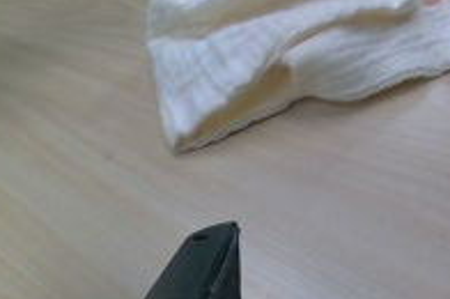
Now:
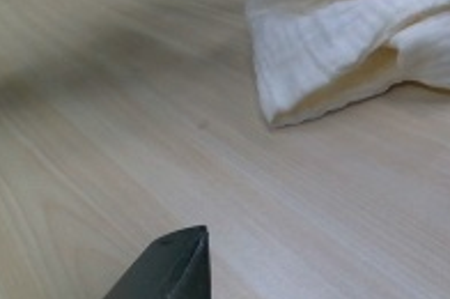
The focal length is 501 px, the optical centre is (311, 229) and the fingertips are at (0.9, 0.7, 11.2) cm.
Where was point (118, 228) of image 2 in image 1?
[20, 269]
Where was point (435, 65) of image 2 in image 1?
[327, 79]
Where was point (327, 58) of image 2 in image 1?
[223, 80]
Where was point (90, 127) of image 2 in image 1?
out of view
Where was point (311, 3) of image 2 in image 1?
[208, 28]
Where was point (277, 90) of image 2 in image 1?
[178, 115]
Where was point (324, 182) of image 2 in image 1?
[228, 202]
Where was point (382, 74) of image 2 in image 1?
[280, 92]
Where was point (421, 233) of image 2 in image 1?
[321, 243]
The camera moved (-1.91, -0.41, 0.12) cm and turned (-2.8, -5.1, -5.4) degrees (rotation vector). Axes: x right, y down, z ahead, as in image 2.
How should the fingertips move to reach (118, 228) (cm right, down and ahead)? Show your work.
In image 1: (20, 269)
Lens distortion: small
With the camera's turn undone = (20, 269) rotated by (2.8, 5.1, 5.4) degrees = (76, 219)
Parallax in x = 76 - 118 = -42 px
Pixels from centre = 76 - 311 = -235 px
Depth = (focal length * move right - pixels from centre * move ahead) / parallax = (501 * (-1.91) - (-235) * 0.12) / (-42) = (-956.91 - (-28.2)) / (-42) = -928.71 / (-42) = 22.1 cm
Right of the camera = (x - centre x) * depth / focal length = (118 - 311) * 22.1 / 501 = -8.5 cm
Down from the camera = (y - centre y) * depth / focal length = (228 - 229) * 22.1 / 501 = 0.0 cm
Offset = (right, down, depth) - fingertips = (-8.5, 0.0, 22.1) - (0.9, 0.7, 11.2) = (-9.4, -0.7, 10.9) cm
If I closed now, would that point be between the fingertips? no
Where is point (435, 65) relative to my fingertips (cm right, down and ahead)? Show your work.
In image 1: (327, 79)
Lens distortion: small
With the camera's turn undone = (327, 79) rotated by (2.8, 5.1, 5.4) degrees = (388, 55)
Parallax in x = 388 - 435 = -47 px
Pixels from centre = 388 - 311 = 77 px
Depth = (focal length * move right - pixels from centre * move ahead) / parallax = (501 * (-1.91) - 77 * 0.12) / (-47) = (-956.91 - 9.24) / (-47) = -966.15 / (-47) = 20.6 cm
Right of the camera = (x - centre x) * depth / focal length = (435 - 311) * 20.6 / 501 = 5.1 cm
Down from the camera = (y - centre y) * depth / focal length = (65 - 229) * 20.6 / 501 = -6.7 cm
Offset = (right, down, depth) - fingertips = (5.1, -6.7, 20.6) - (0.9, 0.7, 11.2) = (4.2, -7.4, 9.4) cm
If I closed now, would that point be between the fingertips? no
